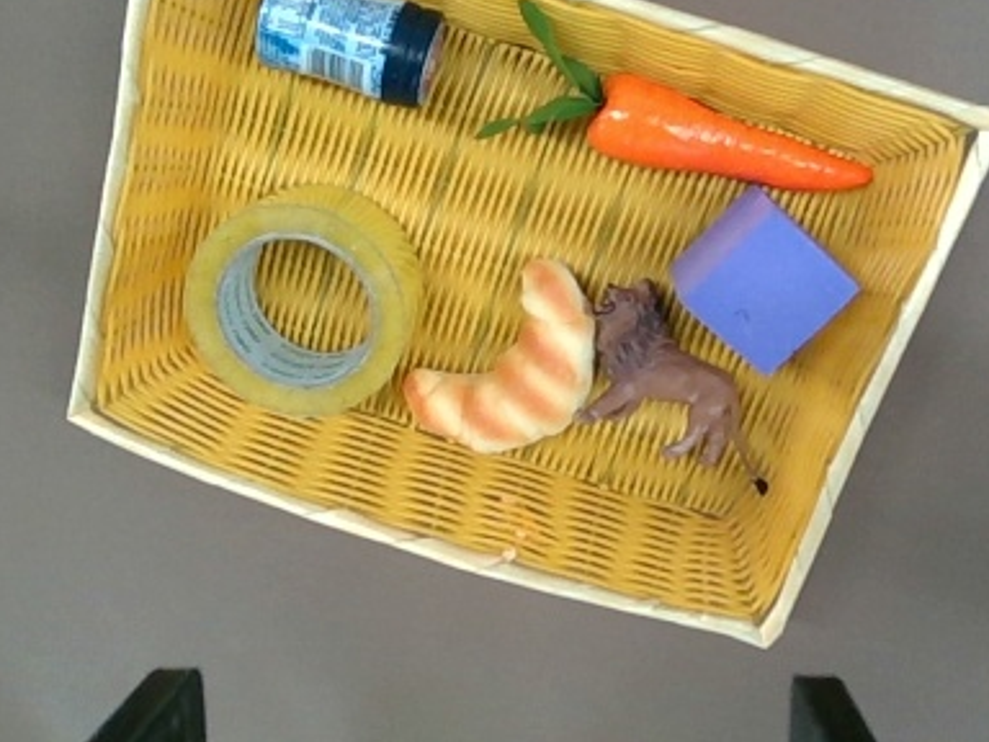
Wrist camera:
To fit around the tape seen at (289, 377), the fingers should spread 11.5cm.
